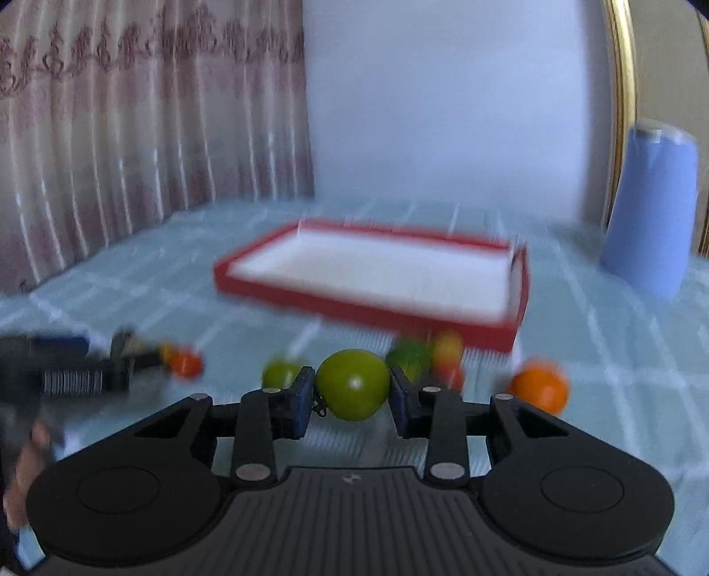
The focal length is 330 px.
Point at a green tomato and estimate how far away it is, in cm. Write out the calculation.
Pixel: (352, 382)
Opposite edges: (352, 348), (352, 421)
Size in pixels = 421 - 348 = 73 px
Real size ≈ 3.0 cm
Depth = focal length * real size / size in pixels = 330 * 3.0 / 73 = 13.6 cm
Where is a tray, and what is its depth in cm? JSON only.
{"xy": [372, 305], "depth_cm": 26.9}
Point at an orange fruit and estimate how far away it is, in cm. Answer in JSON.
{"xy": [540, 391], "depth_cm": 17.5}
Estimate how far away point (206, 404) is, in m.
0.083
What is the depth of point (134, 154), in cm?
84.5
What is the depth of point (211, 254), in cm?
47.1
